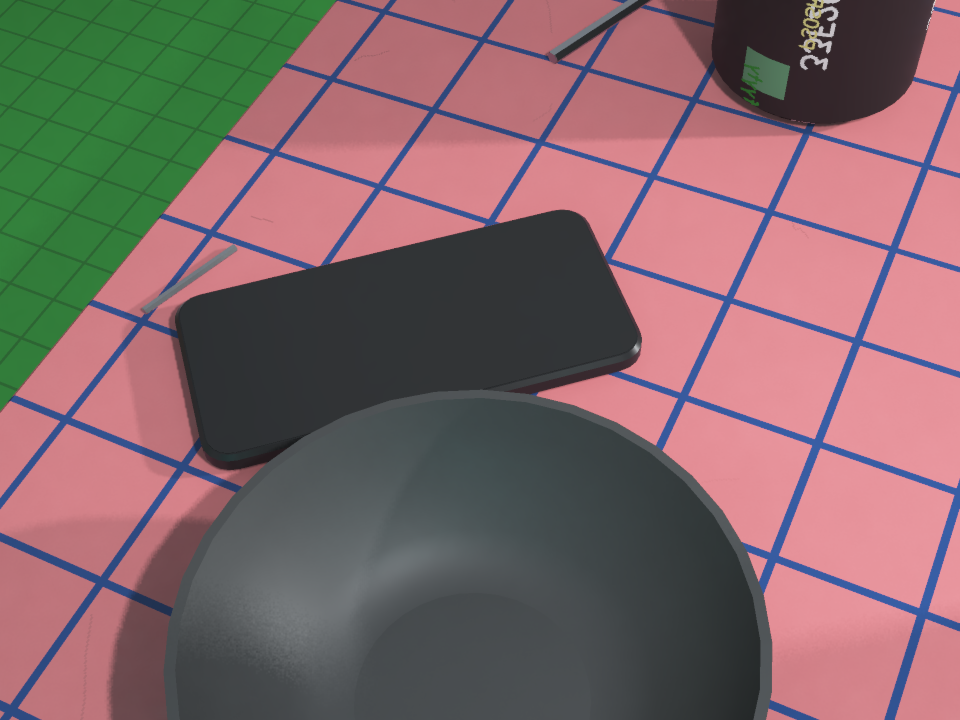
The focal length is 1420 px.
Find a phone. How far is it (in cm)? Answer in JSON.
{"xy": [402, 332], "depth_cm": 47.6}
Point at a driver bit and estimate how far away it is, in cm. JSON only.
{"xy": [189, 279], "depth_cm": 50.1}
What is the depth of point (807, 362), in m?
0.474
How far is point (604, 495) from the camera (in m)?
0.413
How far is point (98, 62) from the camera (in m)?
1.828
